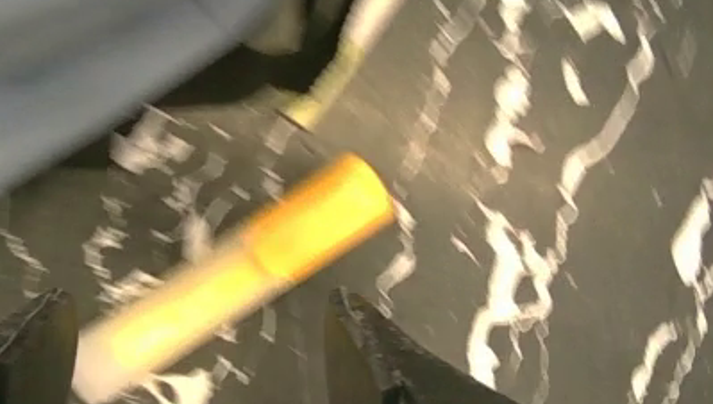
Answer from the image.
Range to pixel (701, 117)? Roughly is fine. That's 267 mm.
What's the depth of pixel (236, 222) in this frame? Roughly is fine. 254 mm or so.
Looking at this photo, what's the depth of pixel (376, 25)? Roughly is fine. 253 mm, roughly.
Find the depth of pixel (637, 218). Roughly is fine. Pixel (637, 218) sits about 266 mm away.
